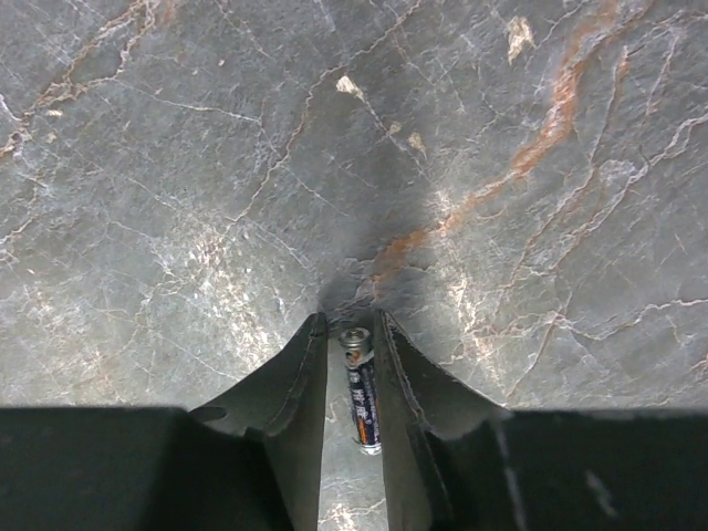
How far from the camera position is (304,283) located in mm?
151

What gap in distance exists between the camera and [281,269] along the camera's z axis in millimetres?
149

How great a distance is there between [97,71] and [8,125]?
3.3cm

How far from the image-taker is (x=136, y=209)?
146 mm

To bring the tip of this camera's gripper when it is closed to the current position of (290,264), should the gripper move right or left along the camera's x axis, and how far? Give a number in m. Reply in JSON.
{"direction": "left", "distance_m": 0.019}

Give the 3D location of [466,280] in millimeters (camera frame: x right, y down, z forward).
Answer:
(35, 5, 148)

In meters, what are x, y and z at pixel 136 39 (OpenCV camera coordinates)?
(-0.060, -0.063, 0.132)

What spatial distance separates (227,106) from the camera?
136 mm

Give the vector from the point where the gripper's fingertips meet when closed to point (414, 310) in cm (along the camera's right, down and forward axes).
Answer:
(2.0, -0.3, 0.2)

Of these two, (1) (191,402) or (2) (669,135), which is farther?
(1) (191,402)

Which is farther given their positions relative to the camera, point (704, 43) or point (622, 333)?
point (622, 333)

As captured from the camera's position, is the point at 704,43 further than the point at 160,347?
No

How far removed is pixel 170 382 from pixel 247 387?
3.44 inches

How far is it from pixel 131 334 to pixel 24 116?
0.239 ft

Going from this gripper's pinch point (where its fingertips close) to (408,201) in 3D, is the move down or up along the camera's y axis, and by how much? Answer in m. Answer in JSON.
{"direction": "up", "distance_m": 0.036}

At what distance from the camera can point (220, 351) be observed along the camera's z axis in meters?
0.158

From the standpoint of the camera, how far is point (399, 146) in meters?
0.138

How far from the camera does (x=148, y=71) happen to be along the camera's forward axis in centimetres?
13.5

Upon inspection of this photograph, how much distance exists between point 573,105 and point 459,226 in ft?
0.150

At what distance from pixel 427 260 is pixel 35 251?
12.4cm

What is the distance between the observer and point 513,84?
0.132m

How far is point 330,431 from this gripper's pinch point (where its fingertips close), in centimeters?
4.4

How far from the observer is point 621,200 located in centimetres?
14.0

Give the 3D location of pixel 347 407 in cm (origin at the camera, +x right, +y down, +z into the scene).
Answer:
(-0.2, 4.8, 16.2)

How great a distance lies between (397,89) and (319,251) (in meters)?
0.052
